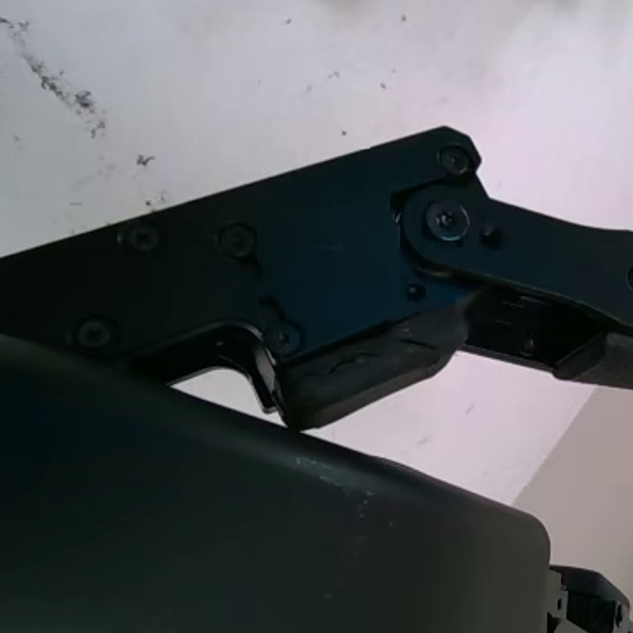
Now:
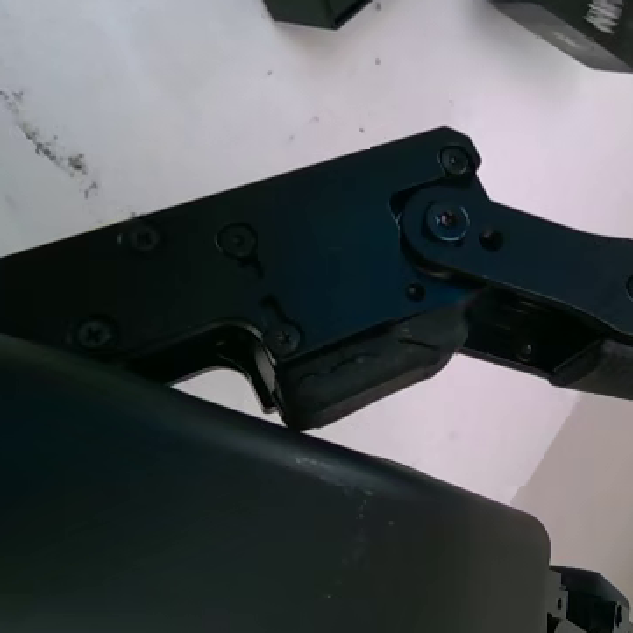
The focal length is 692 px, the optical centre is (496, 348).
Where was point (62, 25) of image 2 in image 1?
out of view
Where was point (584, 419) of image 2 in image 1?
[608, 406]
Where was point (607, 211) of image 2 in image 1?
out of view
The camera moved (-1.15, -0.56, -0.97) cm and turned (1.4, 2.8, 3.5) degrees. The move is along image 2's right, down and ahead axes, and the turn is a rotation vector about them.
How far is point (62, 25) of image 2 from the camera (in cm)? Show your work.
Match in image 1: out of view, so can't triangulate
Depth by eye ≈ 22.5 cm
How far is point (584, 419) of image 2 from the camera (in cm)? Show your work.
Match in image 1: (608, 406)
Lens distortion: small
With the camera's turn undone = (608, 406) rotated by (-1.4, -2.8, -3.5) degrees = (578, 417)
Parallax in x = 578 − 584 = -6 px, too small to triangulate
Depth by eye ≈ 112.9 cm
